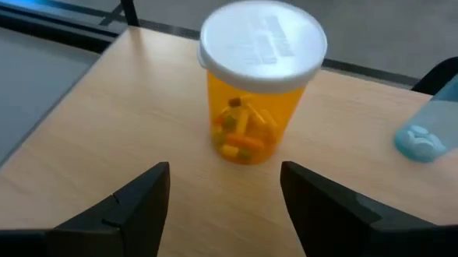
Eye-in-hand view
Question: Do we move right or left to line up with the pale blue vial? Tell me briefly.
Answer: My answer: right.

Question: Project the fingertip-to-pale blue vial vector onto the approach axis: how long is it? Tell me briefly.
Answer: 0.022 m more.

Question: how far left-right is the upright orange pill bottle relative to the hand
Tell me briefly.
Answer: My estimate is 0.007 m right.

